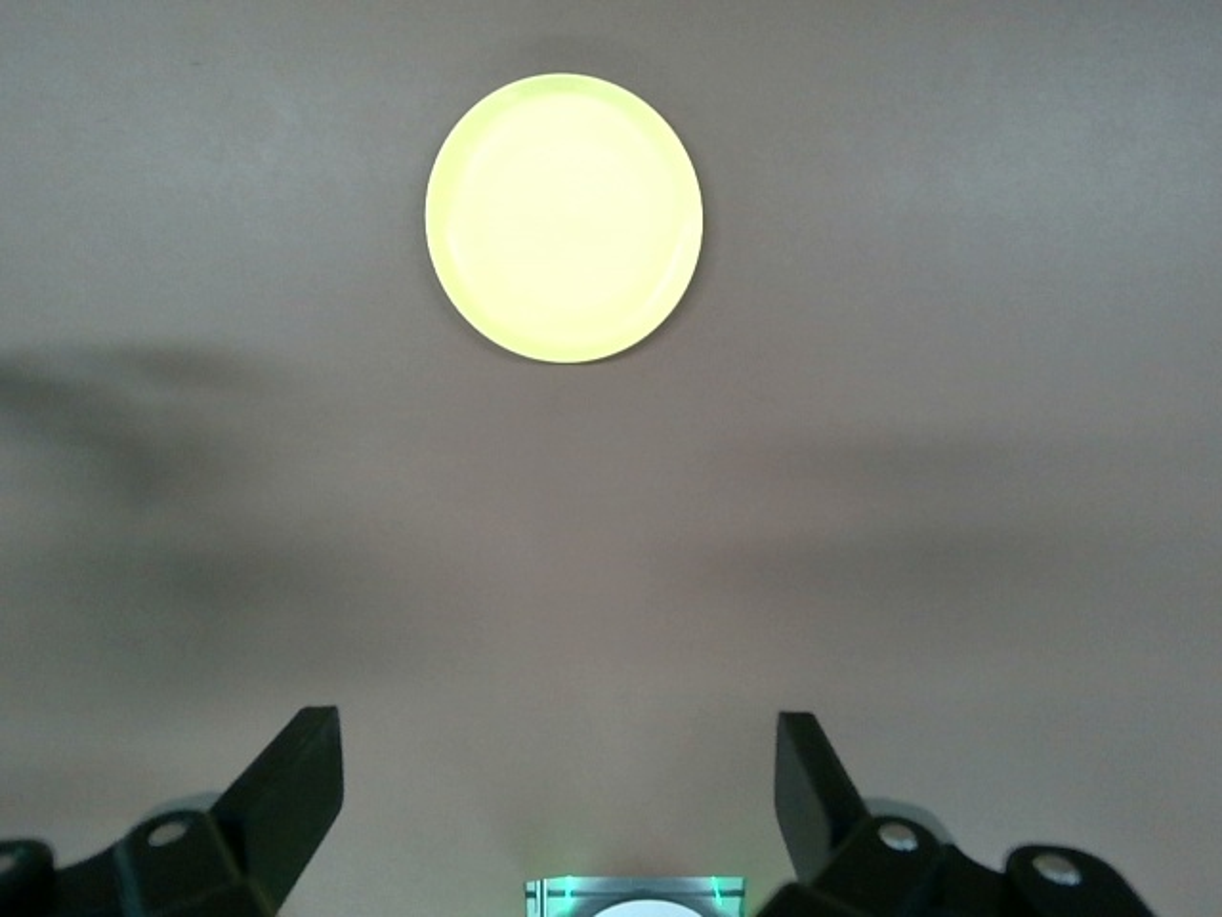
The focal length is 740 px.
Input: How far does the yellow plate at 562,209 lie from the point of view of this shot?
Output: 502 millimeters.
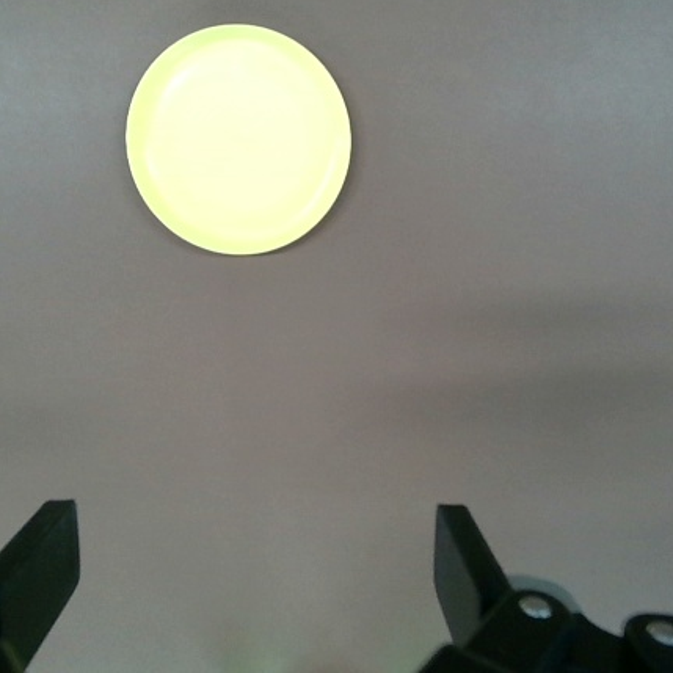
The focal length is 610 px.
Input: How far does the yellow plate at 239,132 lie from the point of view of this shot?
Output: 509 millimeters.
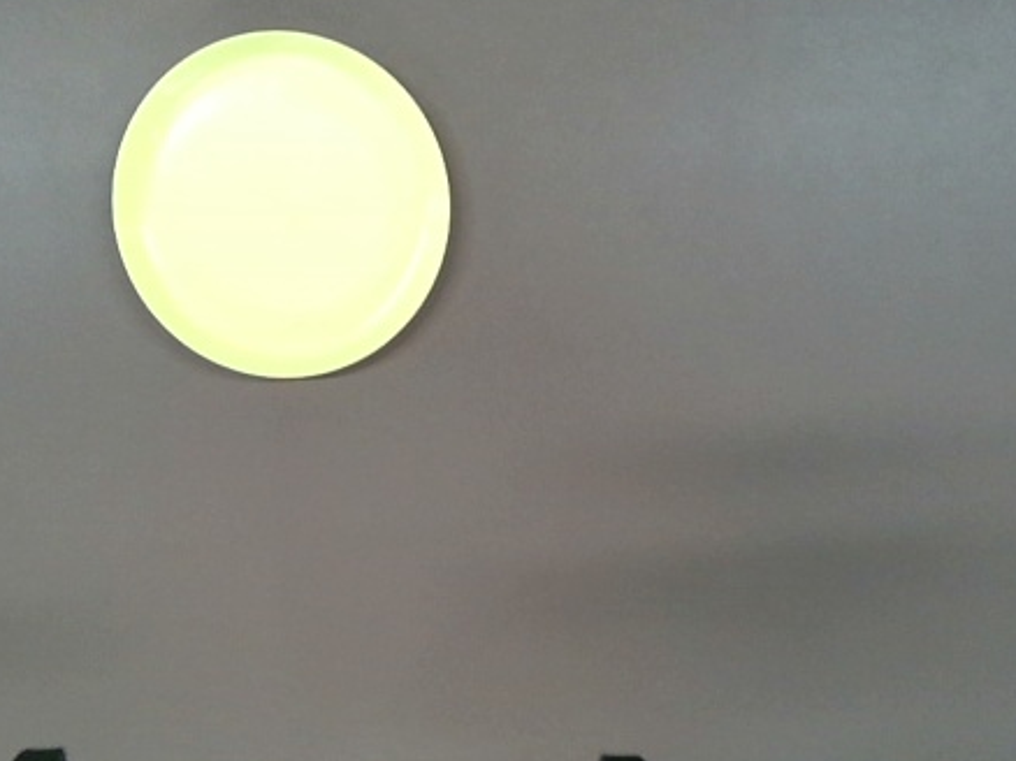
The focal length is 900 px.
Input: How far does the yellow plate at 281,179 lie from the point of view of this shot?
Output: 500 millimeters.
